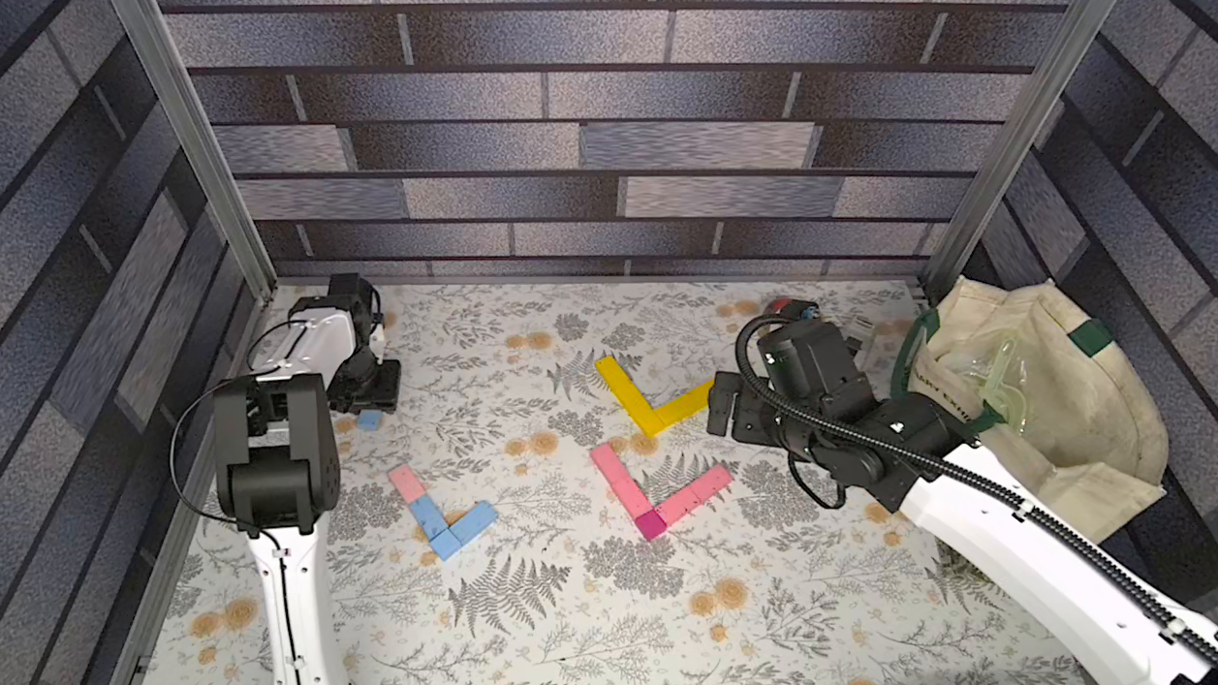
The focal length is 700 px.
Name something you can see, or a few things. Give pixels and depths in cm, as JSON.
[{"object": "magenta small cube", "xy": [651, 523], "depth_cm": 94.3}, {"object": "pink block two", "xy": [679, 505], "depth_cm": 95.8}, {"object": "pink block five", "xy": [611, 467], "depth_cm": 100.2}, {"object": "pink block three", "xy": [630, 491], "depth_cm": 97.2}, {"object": "yellow block", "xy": [616, 378], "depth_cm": 110.2}, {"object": "pink block one", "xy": [707, 485], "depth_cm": 97.9}]
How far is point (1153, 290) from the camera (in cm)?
81.0
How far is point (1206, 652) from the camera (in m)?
0.409
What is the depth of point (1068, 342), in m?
0.903
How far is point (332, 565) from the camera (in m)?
0.913
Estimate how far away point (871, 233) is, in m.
1.208
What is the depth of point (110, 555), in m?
0.861
